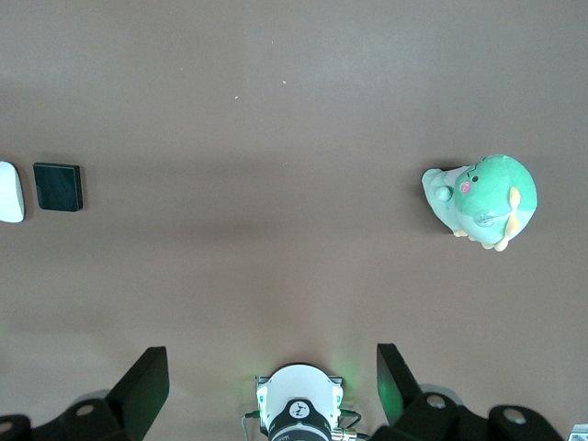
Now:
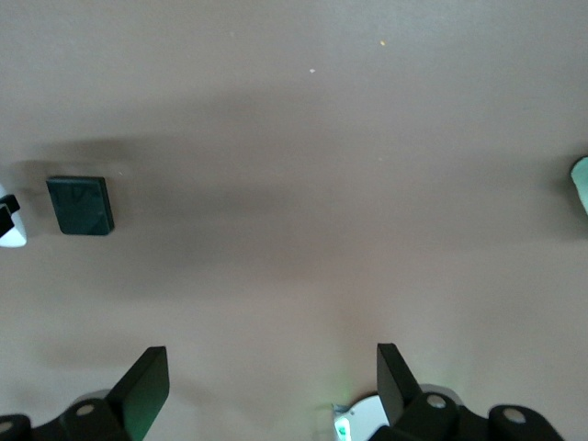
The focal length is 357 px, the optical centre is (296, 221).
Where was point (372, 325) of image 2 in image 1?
[286, 300]
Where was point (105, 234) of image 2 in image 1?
[74, 211]
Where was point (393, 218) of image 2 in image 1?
[298, 209]
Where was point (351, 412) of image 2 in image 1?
[270, 381]
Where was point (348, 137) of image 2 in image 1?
[262, 146]
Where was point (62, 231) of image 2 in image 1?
[41, 207]
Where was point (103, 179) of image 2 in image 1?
[78, 167]
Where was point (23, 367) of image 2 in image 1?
out of view
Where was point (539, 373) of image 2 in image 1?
[423, 349]
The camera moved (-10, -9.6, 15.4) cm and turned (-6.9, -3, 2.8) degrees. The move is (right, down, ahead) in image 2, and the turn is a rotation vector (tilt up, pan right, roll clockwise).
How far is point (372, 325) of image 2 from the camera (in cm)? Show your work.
Match in image 1: (286, 300)
Lens distortion: small
Without the rotation = (286, 300) rotated by (6.9, 3, -2.8) degrees = (307, 256)
Parallax in y = 256 - 325 = -69 px
Pixels from centre = 256 - 221 = 35 px
Depth = (focal length * move down - pixels from centre * move ahead) / parallax = (357 * (-9.6) - 35 * 15.4) / (-69) = (-3427.2 - 539) / (-69) = -3966.2 / (-69) = 57.5 cm
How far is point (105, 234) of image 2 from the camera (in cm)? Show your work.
Match in image 1: (74, 211)
Lens distortion: small
Without the rotation = (74, 211) rotated by (6.9, 3, -2.8) degrees = (96, 179)
Parallax in y = 179 - 234 = -55 px
Pixels from centre = 179 - 221 = -42 px
Depth = (focal length * move down - pixels from centre * move ahead) / parallax = (357 * (-9.6) - (-42) * 15.4) / (-55) = (-3427.2 - (-646.8)) / (-55) = -2780.4 / (-55) = 50.6 cm
